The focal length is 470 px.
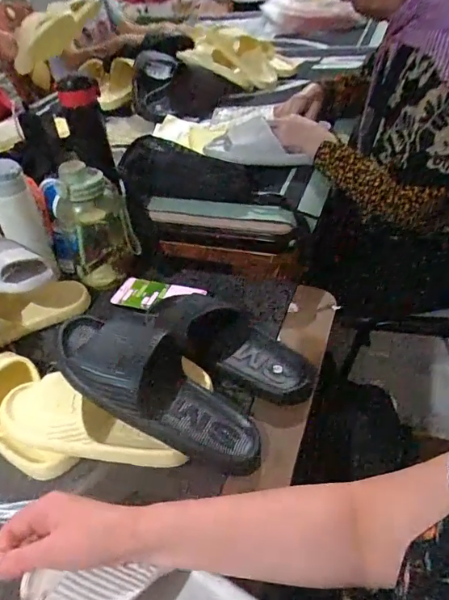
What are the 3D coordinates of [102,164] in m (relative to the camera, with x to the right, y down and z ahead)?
(-0.281, -0.310, 1.068)

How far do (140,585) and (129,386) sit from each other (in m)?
0.195

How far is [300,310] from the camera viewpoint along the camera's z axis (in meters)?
0.736

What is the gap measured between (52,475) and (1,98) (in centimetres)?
119.8

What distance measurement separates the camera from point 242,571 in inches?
16.31

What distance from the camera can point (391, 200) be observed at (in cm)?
78.9

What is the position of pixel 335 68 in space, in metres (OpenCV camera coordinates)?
(0.337, -0.703, 1.415)

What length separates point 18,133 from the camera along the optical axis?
998 millimetres

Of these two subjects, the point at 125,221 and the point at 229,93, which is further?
the point at 229,93

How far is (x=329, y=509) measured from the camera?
42.0 centimetres

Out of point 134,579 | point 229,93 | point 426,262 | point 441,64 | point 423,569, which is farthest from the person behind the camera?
point 229,93

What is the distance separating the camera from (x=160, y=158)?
859 mm

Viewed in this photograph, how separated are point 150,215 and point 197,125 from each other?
0.374 m

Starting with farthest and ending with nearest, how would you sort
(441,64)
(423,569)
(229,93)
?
(229,93) → (441,64) → (423,569)

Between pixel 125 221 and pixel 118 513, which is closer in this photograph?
pixel 118 513

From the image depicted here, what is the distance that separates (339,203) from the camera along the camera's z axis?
2.691ft

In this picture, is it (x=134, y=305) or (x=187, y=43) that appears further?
(x=187, y=43)

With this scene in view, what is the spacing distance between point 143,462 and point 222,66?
1105 millimetres

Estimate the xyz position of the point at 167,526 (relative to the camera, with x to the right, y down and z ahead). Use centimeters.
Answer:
(-5.0, 19.9, 40.9)

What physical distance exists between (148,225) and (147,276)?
0.315 feet

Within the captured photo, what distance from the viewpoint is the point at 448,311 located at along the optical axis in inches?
38.69

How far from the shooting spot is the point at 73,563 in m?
0.388

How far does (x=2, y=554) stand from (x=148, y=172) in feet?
2.160
